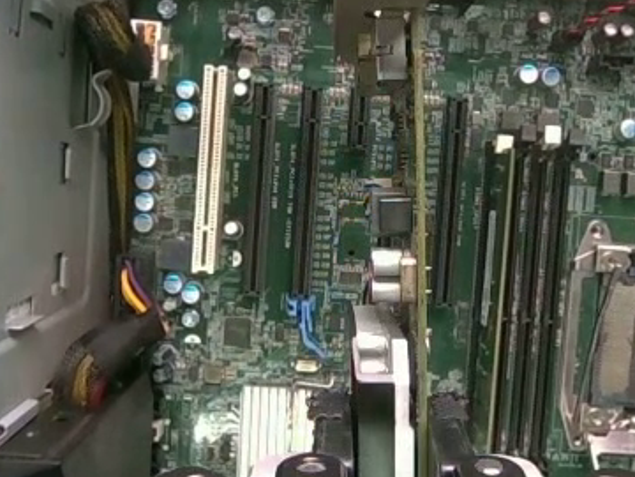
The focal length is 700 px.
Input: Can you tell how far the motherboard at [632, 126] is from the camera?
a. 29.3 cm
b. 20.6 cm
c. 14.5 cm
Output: a.
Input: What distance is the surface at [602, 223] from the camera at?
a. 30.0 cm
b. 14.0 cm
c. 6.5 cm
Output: a.
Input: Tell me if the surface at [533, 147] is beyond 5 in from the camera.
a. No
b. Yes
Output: b.
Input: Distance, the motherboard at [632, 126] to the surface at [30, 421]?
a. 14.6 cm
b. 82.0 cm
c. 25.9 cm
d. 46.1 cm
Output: c.
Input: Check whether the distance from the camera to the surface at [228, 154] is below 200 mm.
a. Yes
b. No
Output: b.
